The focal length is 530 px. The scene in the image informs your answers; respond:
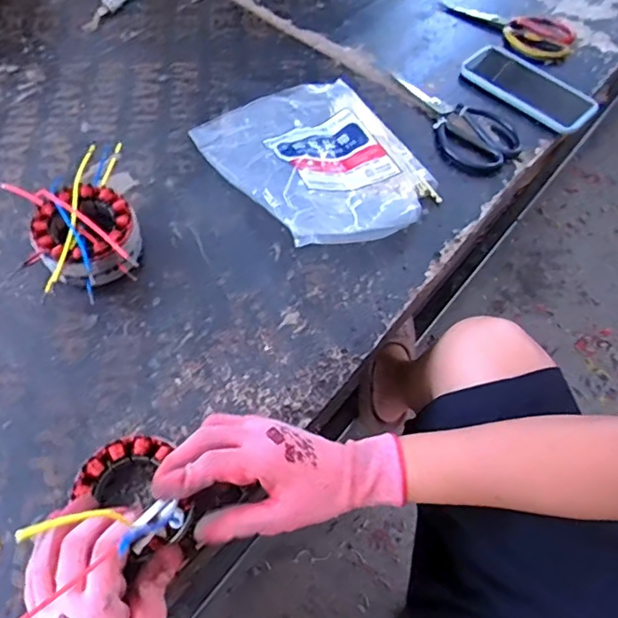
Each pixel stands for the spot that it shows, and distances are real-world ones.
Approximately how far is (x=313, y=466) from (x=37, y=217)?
0.321m

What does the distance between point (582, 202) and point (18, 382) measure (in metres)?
1.279

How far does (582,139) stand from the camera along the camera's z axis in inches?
45.62

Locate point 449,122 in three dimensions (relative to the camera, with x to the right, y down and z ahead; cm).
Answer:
(17.0, -22.5, 64.4)

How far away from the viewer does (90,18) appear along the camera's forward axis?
2.347 feet

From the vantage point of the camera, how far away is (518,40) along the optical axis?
0.742 m

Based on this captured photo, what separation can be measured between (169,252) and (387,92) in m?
0.354

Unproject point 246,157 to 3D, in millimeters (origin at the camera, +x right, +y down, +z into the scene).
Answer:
(-67, -162, 573)

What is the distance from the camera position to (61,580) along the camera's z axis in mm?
330

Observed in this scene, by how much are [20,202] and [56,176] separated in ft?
0.181

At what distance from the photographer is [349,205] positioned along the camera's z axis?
0.530m

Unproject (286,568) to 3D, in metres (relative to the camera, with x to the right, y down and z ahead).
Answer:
(-0.038, 0.438, 0.901)

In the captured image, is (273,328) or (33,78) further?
(33,78)

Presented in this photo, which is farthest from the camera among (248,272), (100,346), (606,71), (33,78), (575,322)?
(575,322)

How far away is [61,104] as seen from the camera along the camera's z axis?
634mm

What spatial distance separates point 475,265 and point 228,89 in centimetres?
59.6

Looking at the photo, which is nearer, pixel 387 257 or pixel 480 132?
pixel 387 257

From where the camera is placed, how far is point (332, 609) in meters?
0.877

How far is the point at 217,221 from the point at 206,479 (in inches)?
11.45

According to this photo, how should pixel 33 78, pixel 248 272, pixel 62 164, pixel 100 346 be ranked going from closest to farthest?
pixel 100 346, pixel 248 272, pixel 62 164, pixel 33 78

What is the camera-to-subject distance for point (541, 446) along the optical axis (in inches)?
14.20

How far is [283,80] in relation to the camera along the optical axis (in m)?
0.673

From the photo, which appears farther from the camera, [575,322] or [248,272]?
[575,322]
